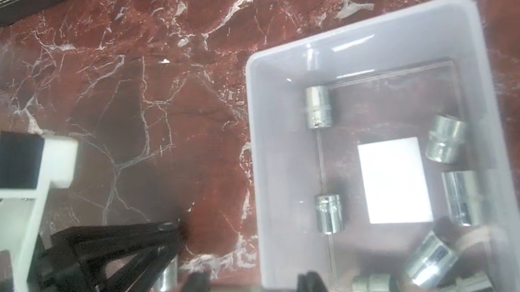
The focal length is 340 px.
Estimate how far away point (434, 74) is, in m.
0.203
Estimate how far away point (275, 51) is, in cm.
18.2
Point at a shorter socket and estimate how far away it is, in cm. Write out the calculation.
Location: (375, 287)
Opposite edges: (352, 291), (400, 291)
Apparent size = 400 − 352 = 48 px
Actual size ≈ 2.6 cm
Distance from the camera = focal length × actual size ÷ apparent size = 340 × 2.6 ÷ 48 = 18.4 cm
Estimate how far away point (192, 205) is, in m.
0.293
